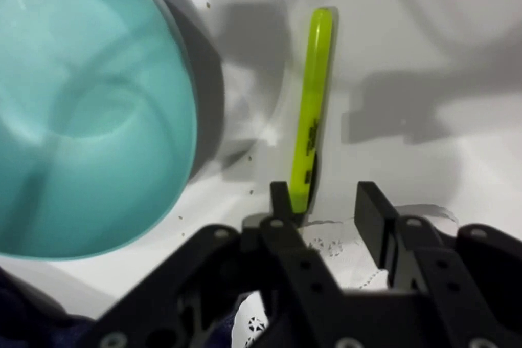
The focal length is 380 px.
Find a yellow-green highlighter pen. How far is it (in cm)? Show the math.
Location: (311, 108)
Opposite edges: (297, 214), (324, 8)
Size in pixels = √((324 − 297)² + (214 − 8)²) = 208 px
True size ≈ 13.0 cm
Depth = focal length × true size / size in pixels = 380 × 13.0 / 208 = 23.8 cm
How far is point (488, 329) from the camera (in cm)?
7.3
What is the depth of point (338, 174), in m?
0.255
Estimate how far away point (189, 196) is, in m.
0.263
